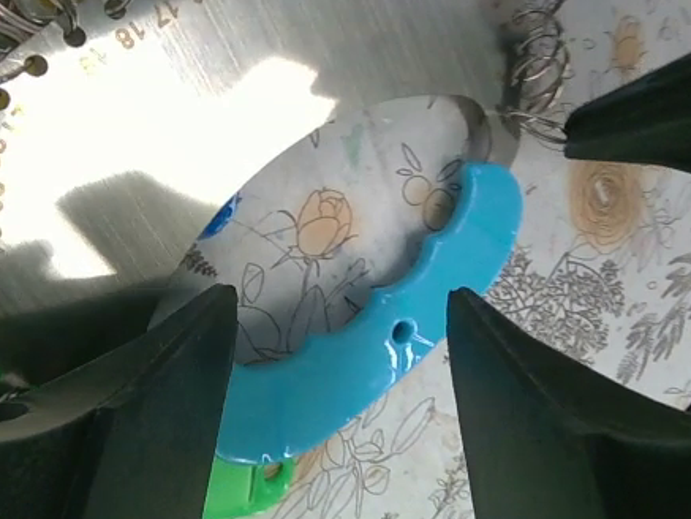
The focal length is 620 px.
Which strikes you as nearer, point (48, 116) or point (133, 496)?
point (133, 496)

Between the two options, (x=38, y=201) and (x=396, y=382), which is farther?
(x=396, y=382)

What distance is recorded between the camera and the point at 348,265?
17.2 centimetres

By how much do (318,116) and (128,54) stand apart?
0.048m

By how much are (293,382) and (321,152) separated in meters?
0.060

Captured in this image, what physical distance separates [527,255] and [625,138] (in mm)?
56

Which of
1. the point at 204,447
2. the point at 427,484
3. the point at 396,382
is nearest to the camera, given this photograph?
the point at 204,447

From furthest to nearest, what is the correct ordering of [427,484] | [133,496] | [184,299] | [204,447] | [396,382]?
[427,484] → [396,382] → [184,299] → [204,447] → [133,496]

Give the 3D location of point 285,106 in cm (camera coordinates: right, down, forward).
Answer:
(-1.5, -3.7, 14.8)

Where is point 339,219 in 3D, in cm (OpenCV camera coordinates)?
(-0.2, -1.1, 16.9)

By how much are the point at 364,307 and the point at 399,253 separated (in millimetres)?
20

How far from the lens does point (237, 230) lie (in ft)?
0.508

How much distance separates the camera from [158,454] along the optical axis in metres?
0.094

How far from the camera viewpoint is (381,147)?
173 mm

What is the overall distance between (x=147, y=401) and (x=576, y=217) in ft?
0.561

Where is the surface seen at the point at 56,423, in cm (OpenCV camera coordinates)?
(-3.2, 1.8, 7.0)

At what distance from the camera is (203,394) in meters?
0.120

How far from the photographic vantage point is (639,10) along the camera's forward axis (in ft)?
0.721

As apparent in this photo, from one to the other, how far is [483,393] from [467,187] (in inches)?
3.27

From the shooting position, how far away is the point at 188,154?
0.453 feet

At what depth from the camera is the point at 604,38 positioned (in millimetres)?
212

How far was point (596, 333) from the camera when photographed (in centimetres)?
22.8

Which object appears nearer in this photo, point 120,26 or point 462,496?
point 120,26
